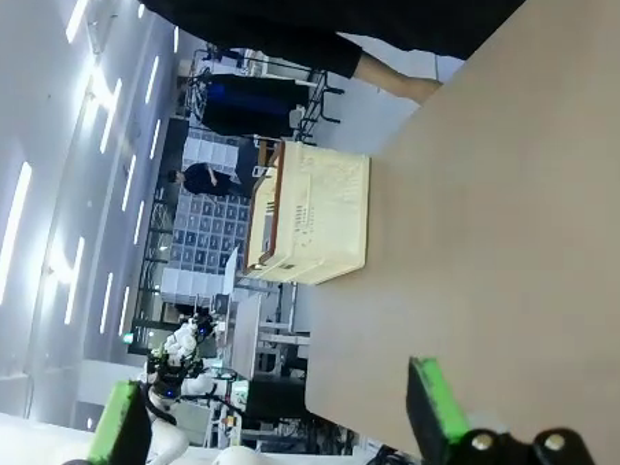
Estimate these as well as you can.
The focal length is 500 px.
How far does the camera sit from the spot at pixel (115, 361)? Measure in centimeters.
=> 513.4
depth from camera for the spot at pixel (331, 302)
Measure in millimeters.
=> 1221
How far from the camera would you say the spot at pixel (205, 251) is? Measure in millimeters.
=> 5267
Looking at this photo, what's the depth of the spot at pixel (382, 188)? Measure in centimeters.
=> 100.0
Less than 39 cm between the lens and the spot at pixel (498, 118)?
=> No
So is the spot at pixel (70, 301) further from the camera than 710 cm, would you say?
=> No
